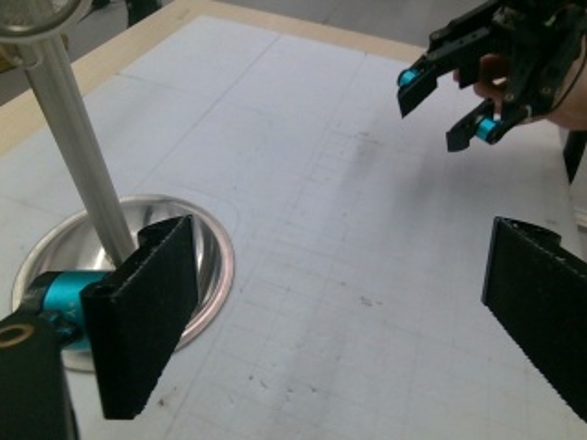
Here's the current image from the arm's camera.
* **depth separation the surface at <433, 197> to the surface at <586, 169>:** 109.0 centimetres
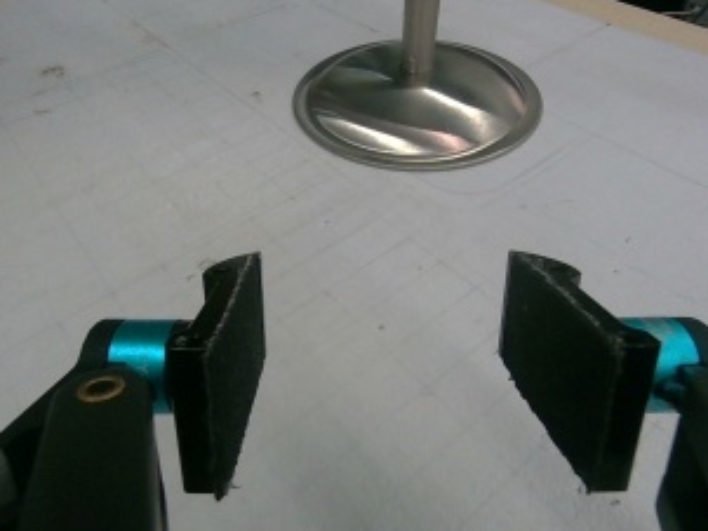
* **depth separation the surface at <645, 391> to the surface at <382, 280>:** 14.6 centimetres
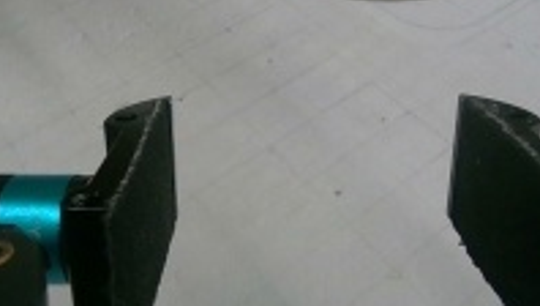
* **depth separation the surface at <58, 209> to the surface at <208, 69>:** 15.6 centimetres
